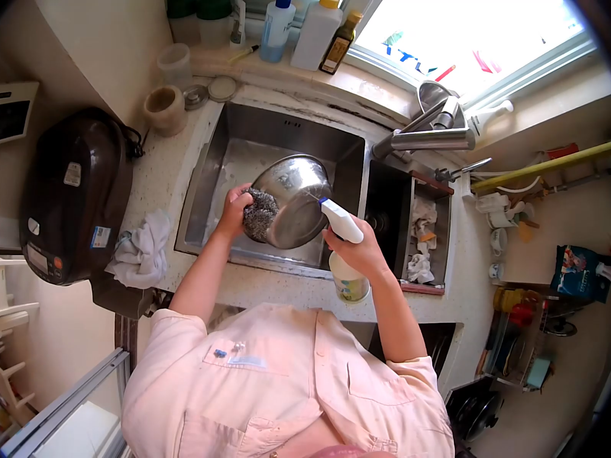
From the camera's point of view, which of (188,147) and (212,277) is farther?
(188,147)

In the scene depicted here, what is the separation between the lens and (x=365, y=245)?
1.126 ft

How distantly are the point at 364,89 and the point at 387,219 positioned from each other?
0.48 m

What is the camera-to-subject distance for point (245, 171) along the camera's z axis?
763mm

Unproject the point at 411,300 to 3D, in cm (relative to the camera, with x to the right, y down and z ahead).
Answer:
(32.4, 21.2, 63.1)

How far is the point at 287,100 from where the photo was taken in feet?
1.91

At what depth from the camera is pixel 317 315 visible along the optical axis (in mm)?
405

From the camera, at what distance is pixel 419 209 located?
69.1 centimetres

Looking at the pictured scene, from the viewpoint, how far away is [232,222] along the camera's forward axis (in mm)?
411

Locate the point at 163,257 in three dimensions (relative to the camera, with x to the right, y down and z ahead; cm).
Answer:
(-31.7, 6.4, 45.4)

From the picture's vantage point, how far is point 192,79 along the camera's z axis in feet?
1.67

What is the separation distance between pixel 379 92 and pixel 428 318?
720mm

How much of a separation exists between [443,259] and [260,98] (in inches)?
29.85

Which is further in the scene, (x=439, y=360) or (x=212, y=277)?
(x=439, y=360)

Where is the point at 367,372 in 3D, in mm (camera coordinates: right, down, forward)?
(90, 198, 273)

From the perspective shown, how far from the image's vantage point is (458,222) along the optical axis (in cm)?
71.7

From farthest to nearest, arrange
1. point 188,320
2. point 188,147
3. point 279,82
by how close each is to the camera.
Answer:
point 279,82 > point 188,147 > point 188,320

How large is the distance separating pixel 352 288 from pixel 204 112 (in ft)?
1.82

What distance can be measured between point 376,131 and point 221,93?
18.04 inches

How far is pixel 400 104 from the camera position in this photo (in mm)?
609

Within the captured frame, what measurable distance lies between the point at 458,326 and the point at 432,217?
477 mm

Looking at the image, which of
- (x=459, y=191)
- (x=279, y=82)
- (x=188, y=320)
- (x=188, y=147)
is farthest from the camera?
(x=459, y=191)
